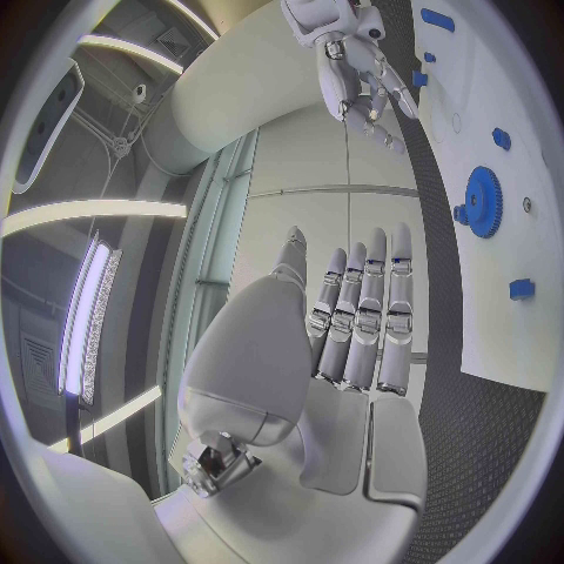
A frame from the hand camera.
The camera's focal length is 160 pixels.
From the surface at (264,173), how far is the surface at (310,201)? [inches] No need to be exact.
20 in
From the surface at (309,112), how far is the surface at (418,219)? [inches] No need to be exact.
46 in
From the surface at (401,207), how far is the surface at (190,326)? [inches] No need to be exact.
94 in
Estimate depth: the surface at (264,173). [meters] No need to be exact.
1.22 m
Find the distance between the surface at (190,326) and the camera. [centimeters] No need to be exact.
185 cm
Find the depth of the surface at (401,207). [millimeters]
777 mm
